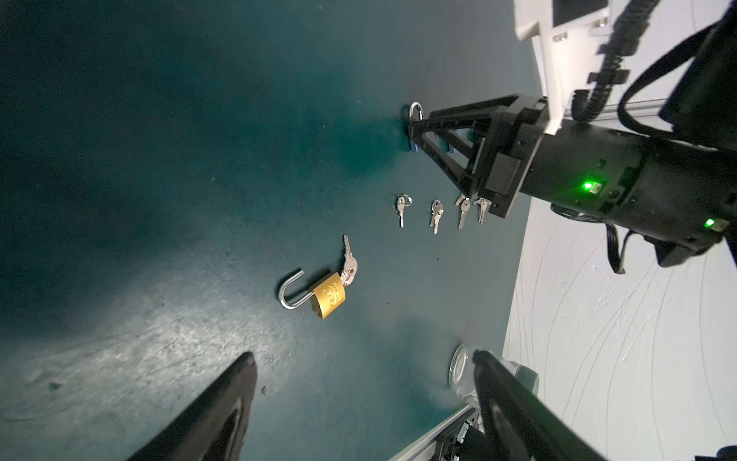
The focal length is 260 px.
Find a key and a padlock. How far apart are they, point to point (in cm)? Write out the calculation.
Key: at (464, 210), depth ~ 38.0 cm
Padlock: at (328, 298), depth ~ 19.3 cm
Gap across the image ~ 18.8 cm
Depth gap = 38.0 - 19.3 = 18.7 cm
Straight-line distance = sqrt(gap across the image**2 + depth gap**2) = sqrt(18.8**2 + 18.7**2) = 26.5 cm
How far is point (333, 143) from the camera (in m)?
0.193
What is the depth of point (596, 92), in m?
0.159
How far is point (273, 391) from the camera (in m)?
0.181
